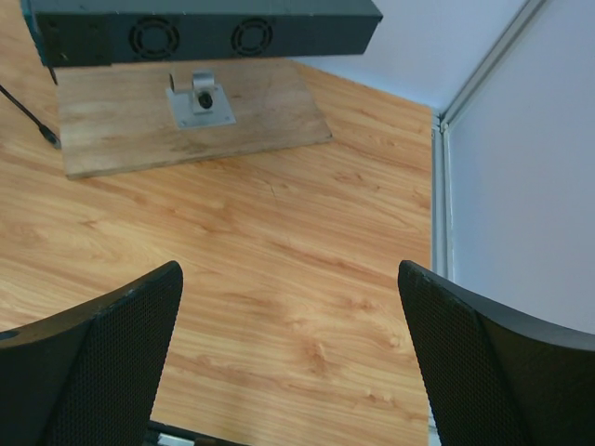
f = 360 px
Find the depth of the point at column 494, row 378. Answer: The point at column 494, row 378 sits about 0.080 m away.
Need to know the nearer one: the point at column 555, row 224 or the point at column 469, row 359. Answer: The nearer one is the point at column 469, row 359.
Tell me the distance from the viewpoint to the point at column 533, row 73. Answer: Maybe 0.580 m.
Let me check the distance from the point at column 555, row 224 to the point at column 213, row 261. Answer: I get 0.449 m.
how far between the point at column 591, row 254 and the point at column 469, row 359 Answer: Estimated: 0.411 m.
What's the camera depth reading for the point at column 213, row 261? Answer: The depth is 0.503 m.
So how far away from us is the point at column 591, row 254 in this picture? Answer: 0.389 m.
